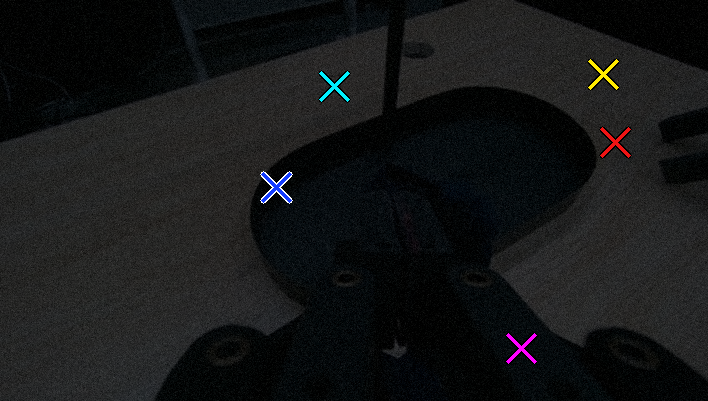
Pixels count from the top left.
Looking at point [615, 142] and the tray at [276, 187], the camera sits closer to the tray at [276, 187].
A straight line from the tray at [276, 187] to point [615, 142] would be 0.326 meters long.
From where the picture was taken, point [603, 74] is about 0.437 meters away.
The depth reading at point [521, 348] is 0.053 meters.
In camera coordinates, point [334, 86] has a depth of 0.425 meters.
